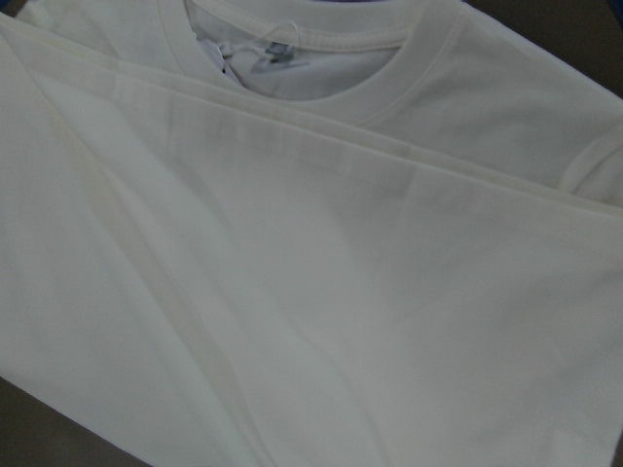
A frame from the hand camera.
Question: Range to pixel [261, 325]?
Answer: Approximately 31cm.

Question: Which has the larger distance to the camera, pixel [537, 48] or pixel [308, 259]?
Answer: Pixel [308, 259].

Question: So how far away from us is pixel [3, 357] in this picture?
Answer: Approximately 37cm.

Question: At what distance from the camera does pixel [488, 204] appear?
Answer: Approximately 26cm.

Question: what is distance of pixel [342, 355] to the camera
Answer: Approximately 29cm.

